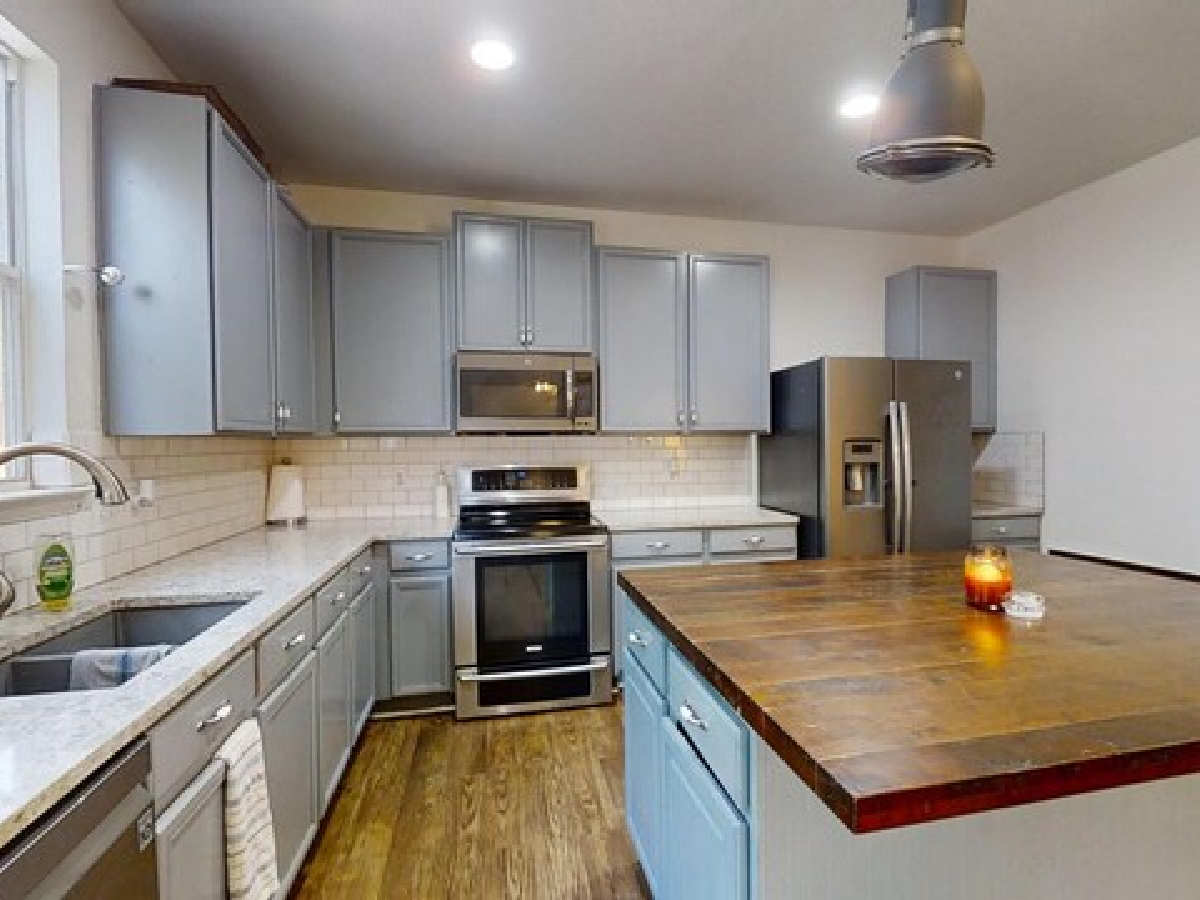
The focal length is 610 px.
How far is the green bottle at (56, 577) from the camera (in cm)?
153.3
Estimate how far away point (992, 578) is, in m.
1.438
